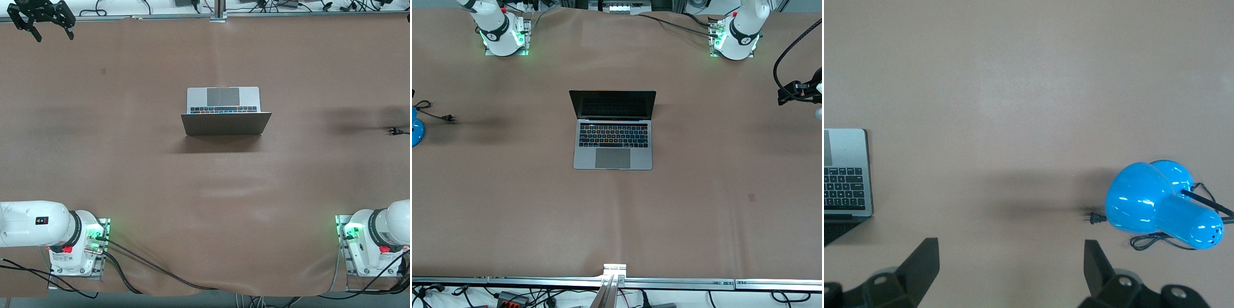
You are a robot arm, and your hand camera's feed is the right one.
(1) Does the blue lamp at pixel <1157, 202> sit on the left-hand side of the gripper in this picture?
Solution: no
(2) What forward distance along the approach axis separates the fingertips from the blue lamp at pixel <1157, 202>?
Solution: Estimated 17.0 cm.
